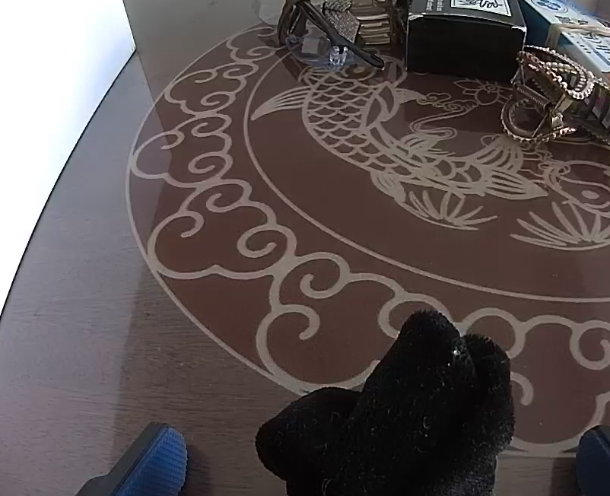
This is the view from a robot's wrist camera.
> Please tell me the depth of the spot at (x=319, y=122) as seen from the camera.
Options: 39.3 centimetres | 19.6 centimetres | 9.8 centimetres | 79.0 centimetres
19.6 centimetres
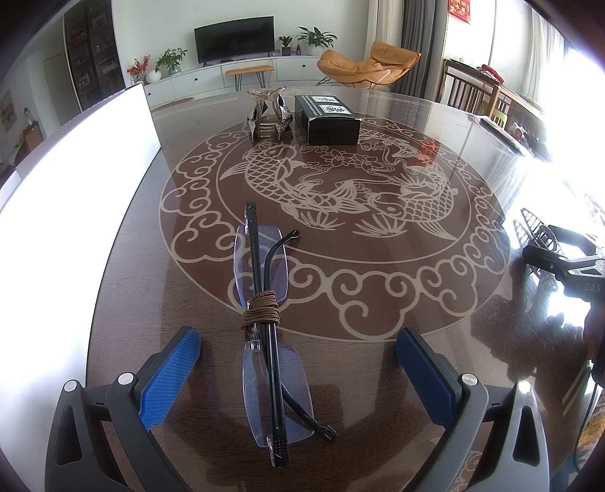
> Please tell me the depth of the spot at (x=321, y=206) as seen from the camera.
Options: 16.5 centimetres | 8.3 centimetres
16.5 centimetres
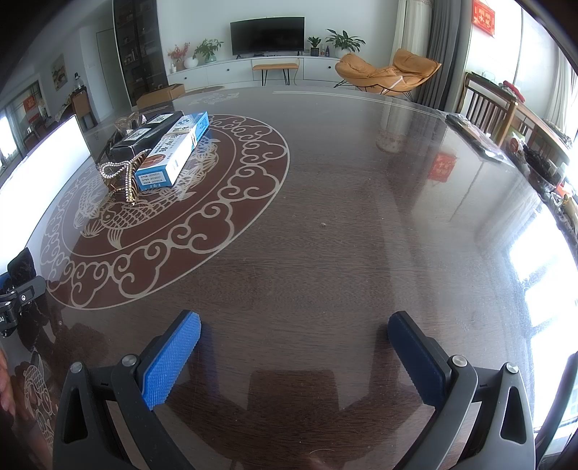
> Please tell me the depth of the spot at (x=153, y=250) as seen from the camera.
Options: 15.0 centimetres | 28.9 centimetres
15.0 centimetres
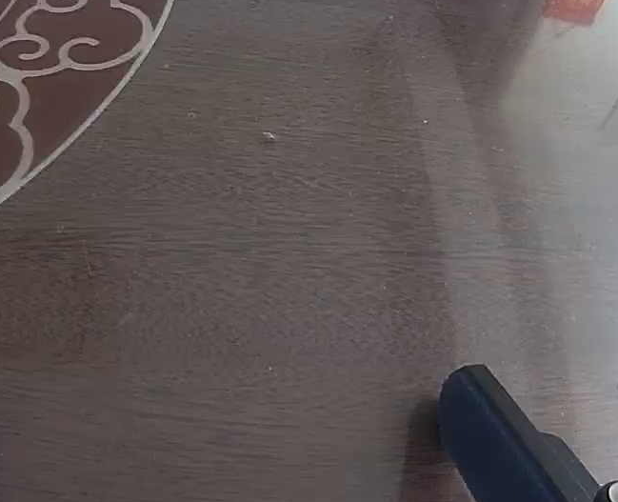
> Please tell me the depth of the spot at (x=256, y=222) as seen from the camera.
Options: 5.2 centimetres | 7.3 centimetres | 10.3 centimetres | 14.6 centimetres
14.6 centimetres
